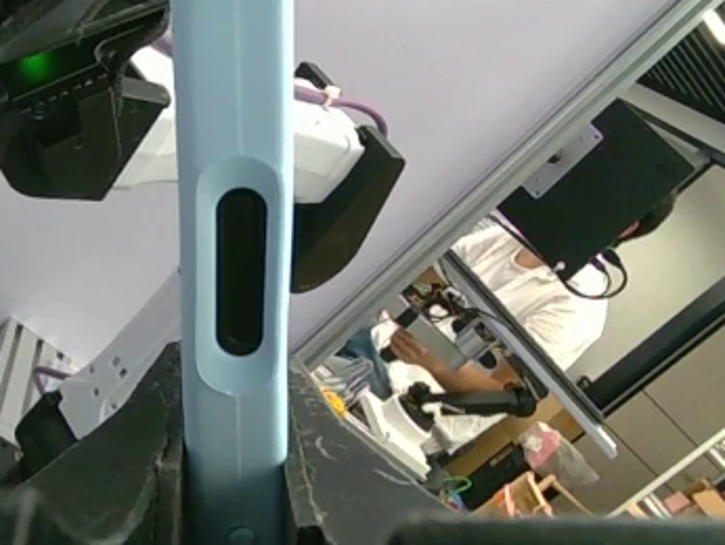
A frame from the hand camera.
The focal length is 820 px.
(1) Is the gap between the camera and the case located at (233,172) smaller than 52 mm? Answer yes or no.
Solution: no
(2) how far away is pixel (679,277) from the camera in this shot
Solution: 5223 mm
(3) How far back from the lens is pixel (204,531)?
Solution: 92 mm
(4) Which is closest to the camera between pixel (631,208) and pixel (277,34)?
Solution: pixel (277,34)
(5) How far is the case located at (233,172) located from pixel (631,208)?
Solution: 1059 mm
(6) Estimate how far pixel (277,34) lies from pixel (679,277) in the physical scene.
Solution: 5484 mm
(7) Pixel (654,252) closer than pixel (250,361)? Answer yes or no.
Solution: no
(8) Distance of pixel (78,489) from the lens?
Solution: 79 mm
